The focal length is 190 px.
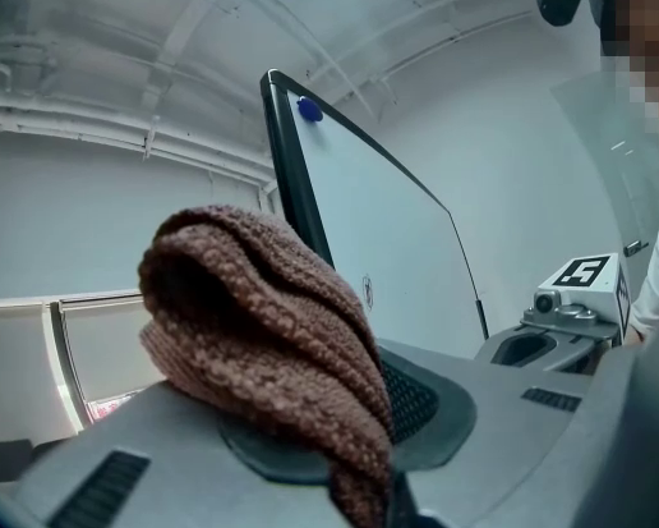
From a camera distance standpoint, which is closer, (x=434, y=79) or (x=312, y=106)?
(x=312, y=106)

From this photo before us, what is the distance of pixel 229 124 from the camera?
1.747m

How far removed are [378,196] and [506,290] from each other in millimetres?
1641

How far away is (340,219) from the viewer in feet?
0.487

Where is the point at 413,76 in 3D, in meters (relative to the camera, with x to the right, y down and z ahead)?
(0.863, -1.960, 1.373)

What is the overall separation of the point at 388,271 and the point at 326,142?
14.4 centimetres

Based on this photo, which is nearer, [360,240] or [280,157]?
[280,157]

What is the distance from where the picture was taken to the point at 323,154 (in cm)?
15.7

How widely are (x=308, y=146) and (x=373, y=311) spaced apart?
145 millimetres

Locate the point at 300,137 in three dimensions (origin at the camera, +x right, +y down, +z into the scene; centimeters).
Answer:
(-2.5, -10.3, 13.7)

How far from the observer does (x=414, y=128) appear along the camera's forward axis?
147.5 centimetres

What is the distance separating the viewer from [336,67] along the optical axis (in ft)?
3.396

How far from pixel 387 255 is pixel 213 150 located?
1.848 meters

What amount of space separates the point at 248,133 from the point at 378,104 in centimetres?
154.7

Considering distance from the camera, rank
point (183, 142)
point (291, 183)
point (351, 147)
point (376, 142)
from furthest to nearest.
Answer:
point (183, 142) → point (376, 142) → point (351, 147) → point (291, 183)

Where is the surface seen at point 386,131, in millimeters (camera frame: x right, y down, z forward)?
(569, -1344, 1639)

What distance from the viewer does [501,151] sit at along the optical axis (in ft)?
3.507

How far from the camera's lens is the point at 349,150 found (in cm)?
20.1

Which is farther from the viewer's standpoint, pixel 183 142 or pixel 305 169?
pixel 183 142

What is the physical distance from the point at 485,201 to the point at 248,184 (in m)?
2.340

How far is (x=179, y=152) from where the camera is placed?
118.3 cm

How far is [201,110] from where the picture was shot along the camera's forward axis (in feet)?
4.923

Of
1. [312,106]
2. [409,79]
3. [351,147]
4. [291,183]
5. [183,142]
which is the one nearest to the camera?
[291,183]
